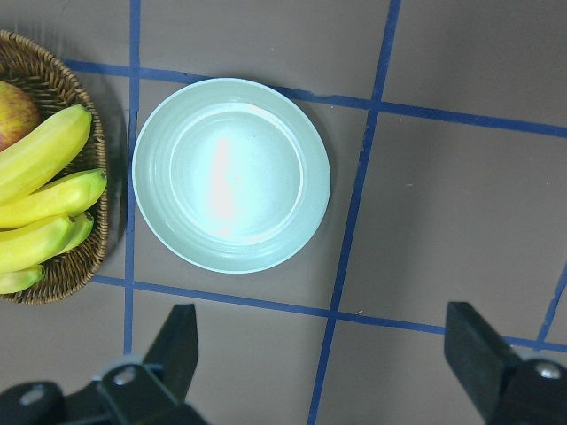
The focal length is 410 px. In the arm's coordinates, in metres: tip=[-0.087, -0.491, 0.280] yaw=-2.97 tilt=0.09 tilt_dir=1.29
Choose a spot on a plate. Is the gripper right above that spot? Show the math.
Plate: pixel (231, 176)
Spot straight below the gripper: (317, 176)
Gap right in the image ≈ -0.088 m
Gap up in the image ≈ -0.002 m
Image right, in the arm's axes = (cos(yaw), sin(yaw)) = (cos(-2.97), sin(-2.97)) = (-0.985, -0.171)
Image up, in the arm's axes = (-sin(yaw), cos(yaw)) = (0.171, -0.985)
Move = gap right × image right + gap up × image up = -0.088 × (-0.985, -0.171) + (-0.002) × (0.171, -0.985) = (0.086, 0.017) m
Goal = tip + move = (-0.087, -0.491) + (0.086, 0.017) = (-0.001, -0.474) m
Length of the move = √(0.086² + 0.017²) = 0.088 m
Lined up (within 0.02 m)? 0.088 ≥ 0.02, so no
